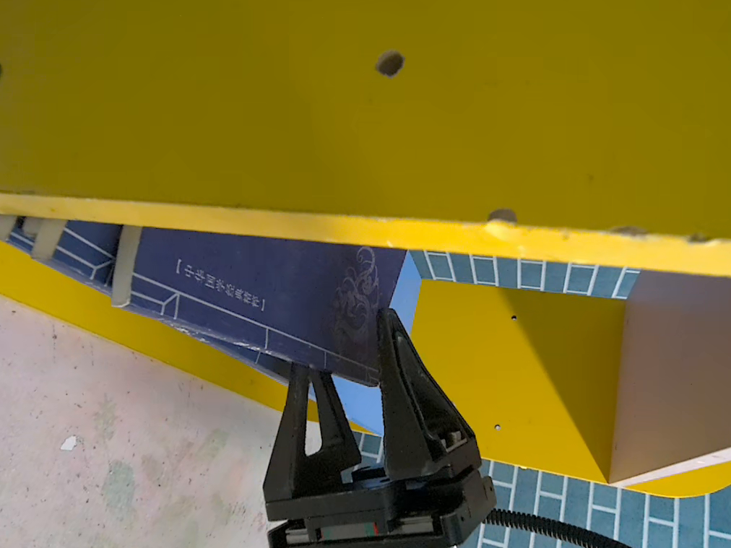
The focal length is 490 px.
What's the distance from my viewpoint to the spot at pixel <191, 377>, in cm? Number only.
46
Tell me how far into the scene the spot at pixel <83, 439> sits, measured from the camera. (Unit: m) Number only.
0.35
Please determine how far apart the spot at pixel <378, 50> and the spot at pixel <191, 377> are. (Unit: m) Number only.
0.40
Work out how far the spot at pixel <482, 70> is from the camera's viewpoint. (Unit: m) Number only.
0.11
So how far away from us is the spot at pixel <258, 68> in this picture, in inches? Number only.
5
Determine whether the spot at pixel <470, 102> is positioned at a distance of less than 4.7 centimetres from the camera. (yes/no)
no
